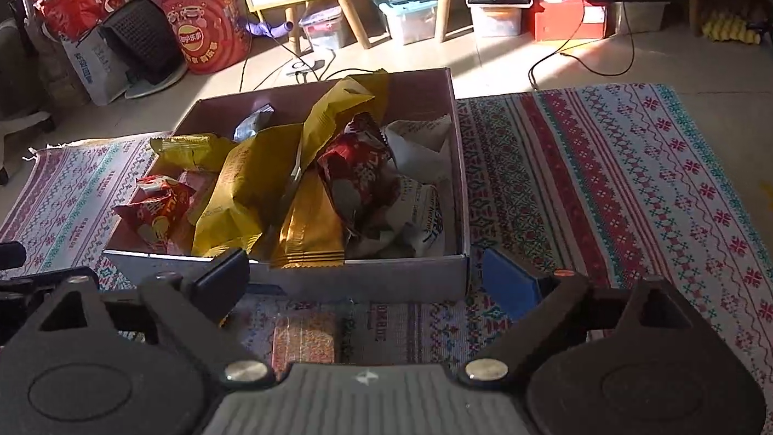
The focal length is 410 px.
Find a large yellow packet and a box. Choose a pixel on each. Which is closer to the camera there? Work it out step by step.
Large yellow packet: at (254, 176), depth ≈ 24.7 cm
Box: at (410, 21), depth ≈ 113.5 cm
Depths: 24.7 < 113.5
Closer: large yellow packet
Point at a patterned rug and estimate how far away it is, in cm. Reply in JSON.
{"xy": [601, 181], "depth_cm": 27.0}
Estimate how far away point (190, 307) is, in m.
0.074
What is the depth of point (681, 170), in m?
0.256
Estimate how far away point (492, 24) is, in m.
1.092
